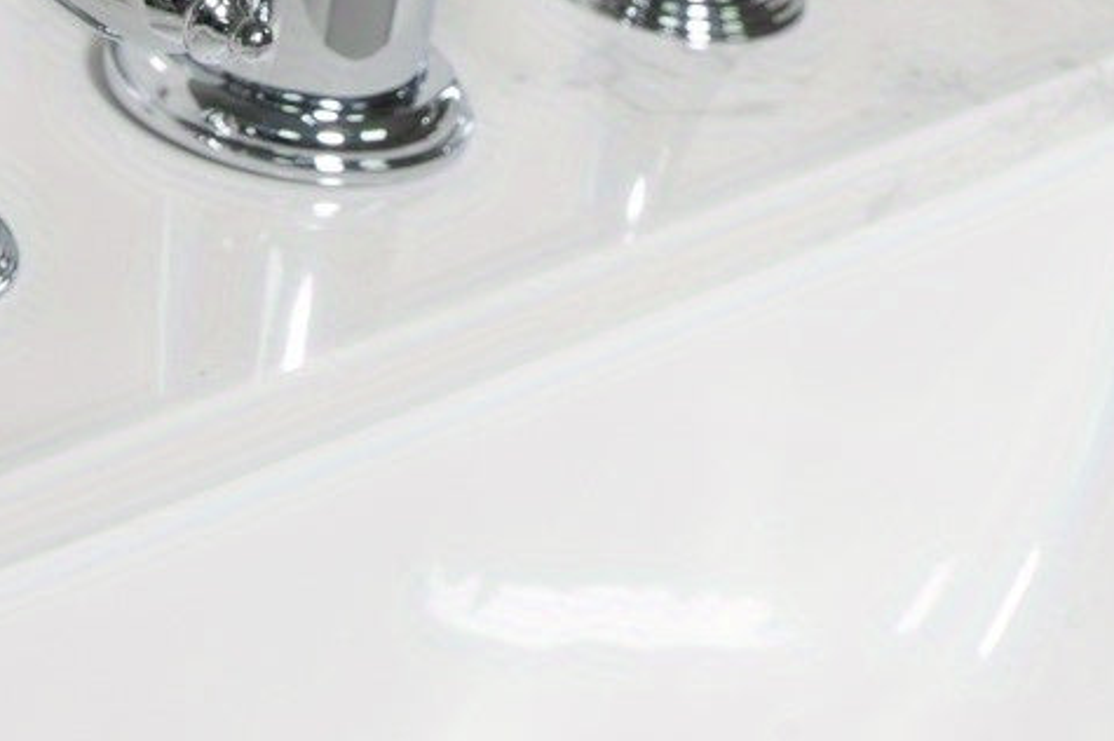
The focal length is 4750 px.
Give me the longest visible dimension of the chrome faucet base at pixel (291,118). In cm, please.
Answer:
6.4
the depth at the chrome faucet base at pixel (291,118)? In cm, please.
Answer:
86.0
